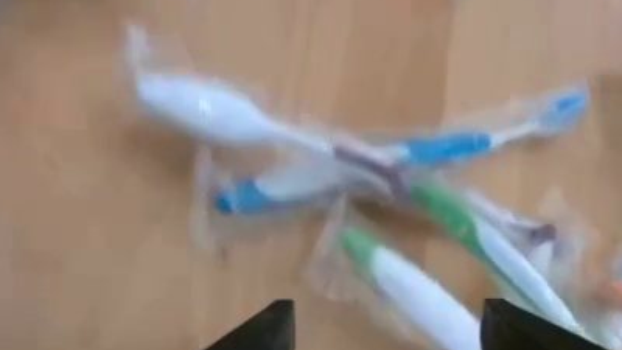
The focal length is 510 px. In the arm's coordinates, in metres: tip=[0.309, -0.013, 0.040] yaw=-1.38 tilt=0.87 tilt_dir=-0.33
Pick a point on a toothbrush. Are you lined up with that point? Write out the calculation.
Toothbrush: at (290, 185)
Where the gripper would land, going straight down: (291, 346)
Gap right in the image: about -0.007 m
Gap up in the image: about 0.046 m
Image right, in the arm's axes = (cos(yaw), sin(yaw)) = (cos(-1.38), sin(-1.38)) = (0.190, -0.982)
Image up, in the arm's axes = (-sin(yaw), cos(yaw)) = (0.982, 0.190)
Move = gap right * image right + gap up * image up = -0.007 * (0.190, -0.982) + 0.046 * (0.982, 0.190) = (0.044, 0.016) m
Target = tip + move = (0.309, -0.013) + (0.044, 0.016) = (0.353, 0.003) m
Length of the move = sqrt(0.044^2 + 0.016^2) = 0.047 m
Lined up (within 0.02 m)? 0.047 >= 0.02, so no
